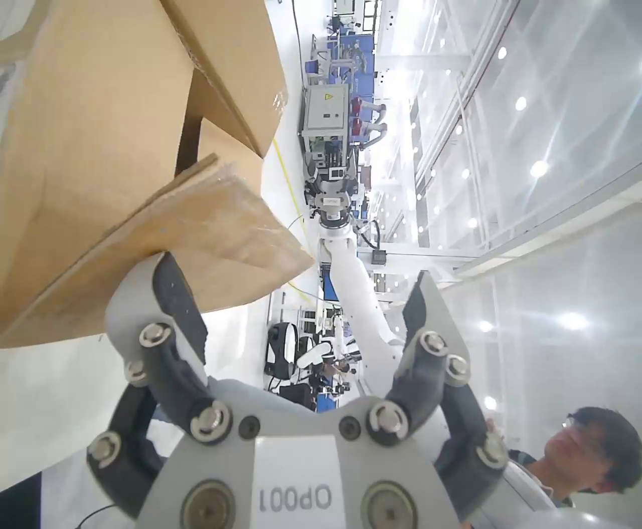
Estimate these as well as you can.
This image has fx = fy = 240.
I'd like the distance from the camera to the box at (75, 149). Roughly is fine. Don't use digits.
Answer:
Five inches.
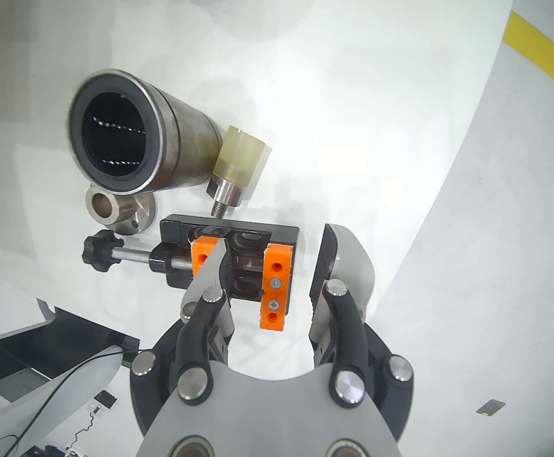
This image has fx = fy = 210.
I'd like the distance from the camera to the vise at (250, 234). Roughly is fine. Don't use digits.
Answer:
Five inches.
